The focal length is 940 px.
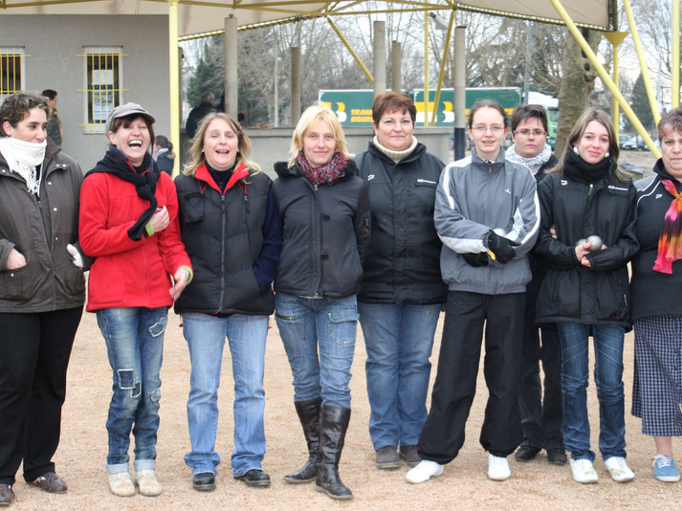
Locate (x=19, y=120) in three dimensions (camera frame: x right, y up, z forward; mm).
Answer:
(-1462, 616, 4291)

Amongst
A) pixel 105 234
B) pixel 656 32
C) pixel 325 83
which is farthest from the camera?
pixel 325 83

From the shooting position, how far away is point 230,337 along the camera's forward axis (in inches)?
184

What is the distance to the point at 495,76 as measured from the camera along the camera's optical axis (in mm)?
43875

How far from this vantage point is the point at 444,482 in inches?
185

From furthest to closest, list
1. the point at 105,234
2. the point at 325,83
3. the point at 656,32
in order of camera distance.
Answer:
the point at 325,83
the point at 656,32
the point at 105,234

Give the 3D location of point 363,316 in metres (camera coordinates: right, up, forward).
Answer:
(0.12, -0.32, 4.99)

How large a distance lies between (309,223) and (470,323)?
3.13 feet

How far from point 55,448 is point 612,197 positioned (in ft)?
9.83

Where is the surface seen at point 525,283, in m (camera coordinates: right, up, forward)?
(0.92, -0.14, 4.70)

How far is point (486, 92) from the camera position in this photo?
120ft

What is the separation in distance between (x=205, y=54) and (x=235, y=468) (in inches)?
1885

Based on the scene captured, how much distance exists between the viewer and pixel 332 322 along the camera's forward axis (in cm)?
465

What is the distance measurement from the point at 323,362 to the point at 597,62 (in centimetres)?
794

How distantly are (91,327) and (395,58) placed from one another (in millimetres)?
12985

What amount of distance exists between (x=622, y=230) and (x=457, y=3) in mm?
13162

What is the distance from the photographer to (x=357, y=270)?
15.1ft

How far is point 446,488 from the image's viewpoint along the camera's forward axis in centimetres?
461

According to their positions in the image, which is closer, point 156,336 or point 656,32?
point 156,336

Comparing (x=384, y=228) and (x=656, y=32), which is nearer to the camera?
(x=384, y=228)

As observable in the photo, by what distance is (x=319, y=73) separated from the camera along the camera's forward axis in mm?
56389

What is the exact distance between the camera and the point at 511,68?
43336 millimetres

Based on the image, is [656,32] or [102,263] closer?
[102,263]
